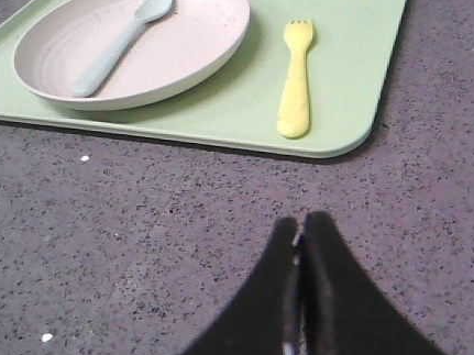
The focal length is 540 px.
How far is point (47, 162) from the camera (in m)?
0.38
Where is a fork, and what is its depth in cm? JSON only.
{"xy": [293, 120], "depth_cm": 37.6}
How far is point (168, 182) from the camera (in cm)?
35.5
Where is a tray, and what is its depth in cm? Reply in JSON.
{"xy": [353, 2], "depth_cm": 50.3}
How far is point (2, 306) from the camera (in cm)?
29.8
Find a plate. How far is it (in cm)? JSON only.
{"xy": [185, 46], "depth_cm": 46.7}
